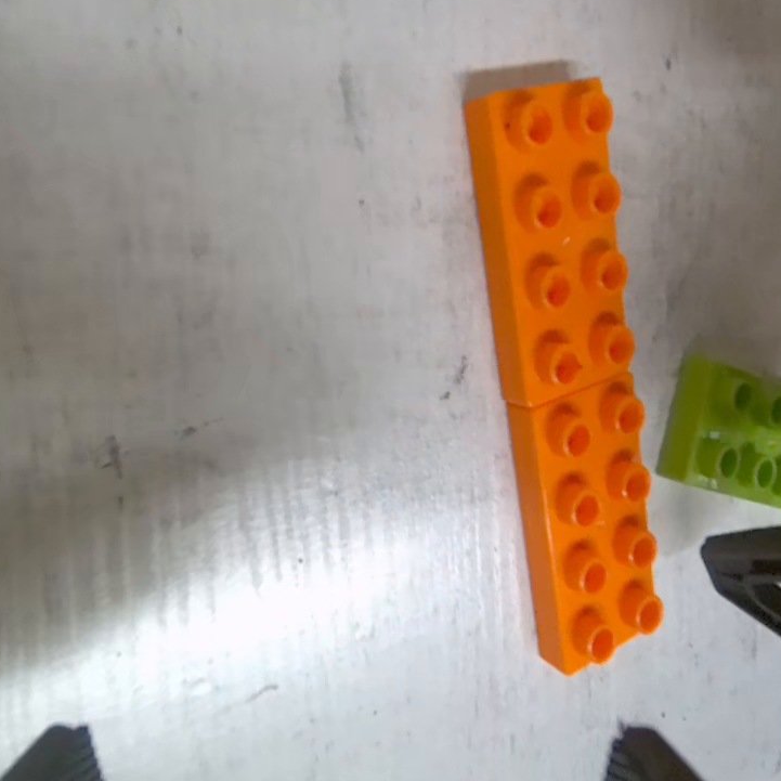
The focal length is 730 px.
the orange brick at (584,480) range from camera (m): 0.17
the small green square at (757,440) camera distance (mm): 195
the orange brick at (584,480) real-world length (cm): 6
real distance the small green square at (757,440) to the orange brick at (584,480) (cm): 6
